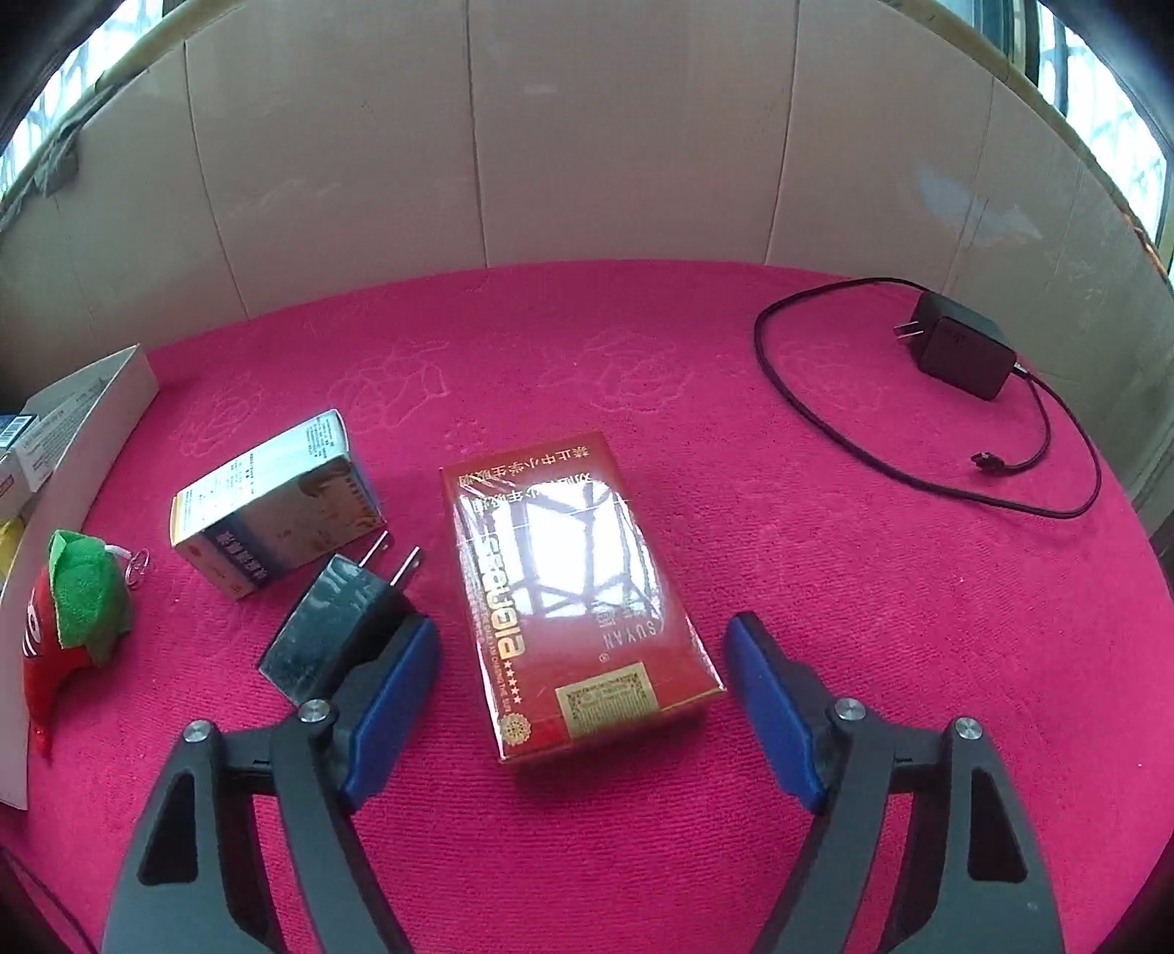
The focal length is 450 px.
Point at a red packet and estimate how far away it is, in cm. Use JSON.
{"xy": [588, 643], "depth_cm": 9.8}
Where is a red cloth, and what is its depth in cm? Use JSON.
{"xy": [927, 607], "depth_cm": 12.0}
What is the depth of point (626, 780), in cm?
9.7
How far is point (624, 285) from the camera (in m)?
0.249
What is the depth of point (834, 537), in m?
0.140
